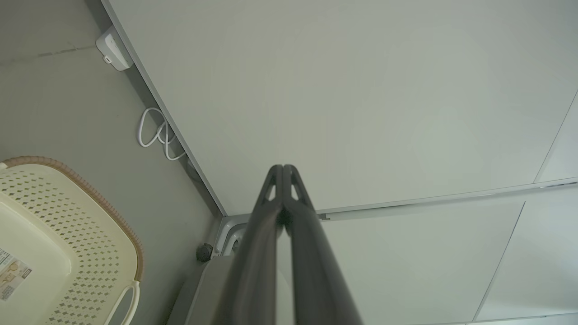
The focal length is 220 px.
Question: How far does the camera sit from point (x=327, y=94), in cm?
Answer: 62.0 centimetres.

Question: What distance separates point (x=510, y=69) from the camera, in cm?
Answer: 54.3 centimetres.

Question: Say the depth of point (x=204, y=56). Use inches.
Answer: 22.9 inches.

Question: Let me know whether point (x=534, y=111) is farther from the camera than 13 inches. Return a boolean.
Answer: True

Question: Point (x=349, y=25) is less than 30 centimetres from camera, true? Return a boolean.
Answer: False

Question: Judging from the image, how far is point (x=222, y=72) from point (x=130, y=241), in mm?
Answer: 454 millimetres.

